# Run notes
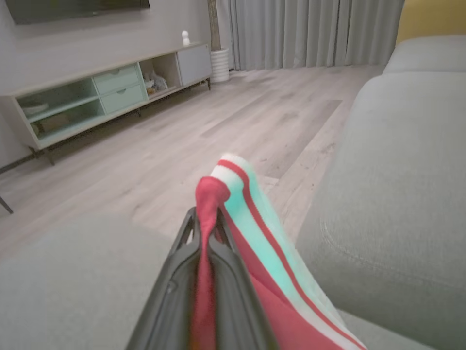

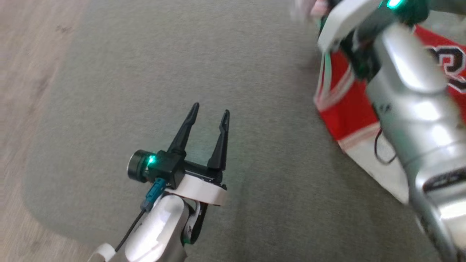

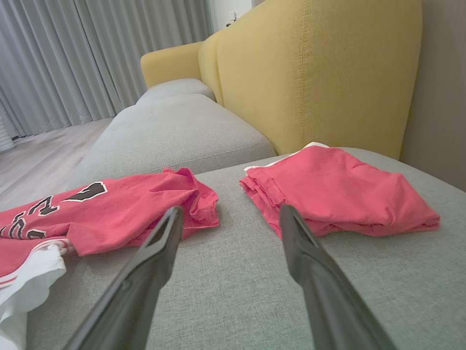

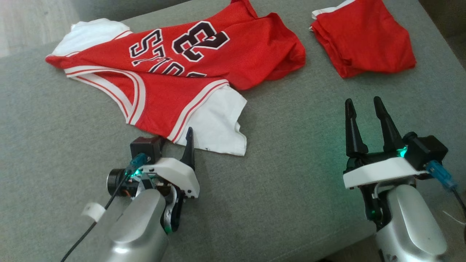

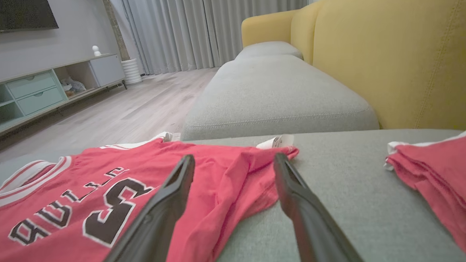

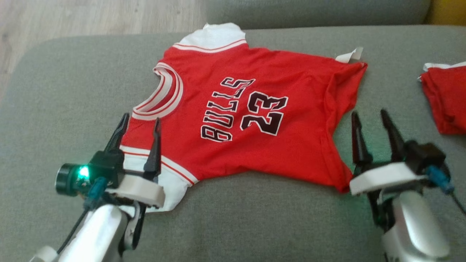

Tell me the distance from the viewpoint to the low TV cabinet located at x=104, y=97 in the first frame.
1.76 metres
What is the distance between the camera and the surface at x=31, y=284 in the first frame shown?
0.30 metres
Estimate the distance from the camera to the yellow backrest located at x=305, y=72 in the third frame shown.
0.51 metres
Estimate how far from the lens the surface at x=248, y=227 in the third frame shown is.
0.26 metres
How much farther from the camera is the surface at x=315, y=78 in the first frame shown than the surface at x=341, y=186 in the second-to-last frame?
2.43 metres
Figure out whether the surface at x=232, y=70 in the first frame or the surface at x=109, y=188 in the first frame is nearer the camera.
The surface at x=109, y=188 in the first frame
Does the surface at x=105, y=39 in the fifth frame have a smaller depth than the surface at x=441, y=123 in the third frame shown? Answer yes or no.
No
